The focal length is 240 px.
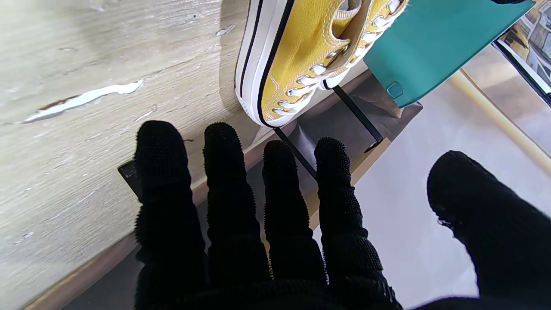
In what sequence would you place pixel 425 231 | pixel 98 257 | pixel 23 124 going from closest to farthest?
pixel 23 124 → pixel 98 257 → pixel 425 231

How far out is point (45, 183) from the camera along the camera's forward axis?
0.158m

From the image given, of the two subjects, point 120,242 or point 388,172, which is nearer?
point 120,242

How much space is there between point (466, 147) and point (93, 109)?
921mm

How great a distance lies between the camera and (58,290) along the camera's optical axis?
345 millimetres

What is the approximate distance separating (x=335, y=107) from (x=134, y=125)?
54.9 centimetres

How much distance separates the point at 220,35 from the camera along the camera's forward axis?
0.527ft

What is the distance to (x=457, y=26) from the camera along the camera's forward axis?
386 millimetres

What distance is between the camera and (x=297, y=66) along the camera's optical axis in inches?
6.61

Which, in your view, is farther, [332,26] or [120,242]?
[120,242]

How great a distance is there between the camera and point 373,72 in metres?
0.492

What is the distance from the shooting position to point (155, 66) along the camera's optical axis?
0.468 ft

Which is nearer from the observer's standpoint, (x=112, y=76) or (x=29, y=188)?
(x=112, y=76)

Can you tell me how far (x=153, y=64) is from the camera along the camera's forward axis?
5.57 inches

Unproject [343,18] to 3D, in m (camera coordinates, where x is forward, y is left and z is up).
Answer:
(0.146, -0.039, 0.084)

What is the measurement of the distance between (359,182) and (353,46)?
1.531 feet

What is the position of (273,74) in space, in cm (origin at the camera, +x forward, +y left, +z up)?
(17.8, 0.6, 6.0)

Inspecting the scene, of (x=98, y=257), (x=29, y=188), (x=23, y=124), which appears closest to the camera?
(x=23, y=124)

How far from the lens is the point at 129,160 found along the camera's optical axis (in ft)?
0.694

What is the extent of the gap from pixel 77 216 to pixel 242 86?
206 mm

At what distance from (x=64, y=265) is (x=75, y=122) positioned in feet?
0.956

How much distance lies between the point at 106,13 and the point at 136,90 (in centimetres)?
5.6

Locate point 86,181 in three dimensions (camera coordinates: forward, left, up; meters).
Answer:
(0.191, 0.159, -0.023)
